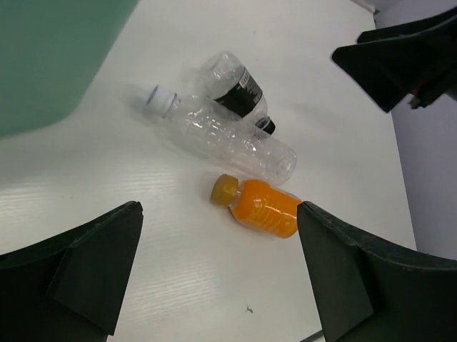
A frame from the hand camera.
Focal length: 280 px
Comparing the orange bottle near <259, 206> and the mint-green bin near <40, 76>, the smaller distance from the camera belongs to the mint-green bin.
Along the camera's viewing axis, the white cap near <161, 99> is 30.1 centimetres out.
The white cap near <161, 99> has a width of 2.3 centimetres.
